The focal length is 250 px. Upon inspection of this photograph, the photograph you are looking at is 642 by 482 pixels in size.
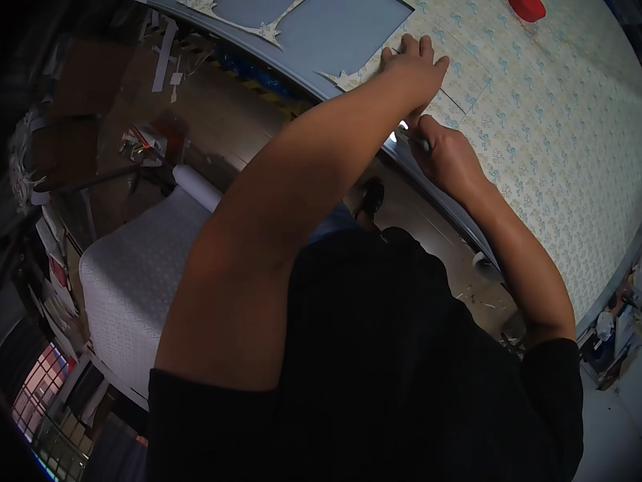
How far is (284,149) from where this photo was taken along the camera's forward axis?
6.52 inches

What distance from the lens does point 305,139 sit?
16.9 cm

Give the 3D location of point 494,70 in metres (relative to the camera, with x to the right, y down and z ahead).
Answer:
(0.308, -0.316, 0.284)

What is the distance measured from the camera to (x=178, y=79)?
1069mm

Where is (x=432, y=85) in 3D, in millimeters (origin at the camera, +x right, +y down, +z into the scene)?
(142, -206, 253)

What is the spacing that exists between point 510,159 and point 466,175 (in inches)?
8.11

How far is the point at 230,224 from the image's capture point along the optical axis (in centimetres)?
14.6

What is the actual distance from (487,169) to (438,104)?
148 mm

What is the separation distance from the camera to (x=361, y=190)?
1.260 metres

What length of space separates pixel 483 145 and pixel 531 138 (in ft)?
0.415

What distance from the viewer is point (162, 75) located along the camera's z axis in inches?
42.37

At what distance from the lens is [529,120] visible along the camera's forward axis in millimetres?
306

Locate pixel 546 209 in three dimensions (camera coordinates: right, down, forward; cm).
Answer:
(48.5, -6.7, 36.3)

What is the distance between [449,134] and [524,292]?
233 millimetres

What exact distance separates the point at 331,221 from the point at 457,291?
124.5 cm

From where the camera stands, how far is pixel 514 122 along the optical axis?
1.034ft

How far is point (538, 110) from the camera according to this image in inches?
11.46
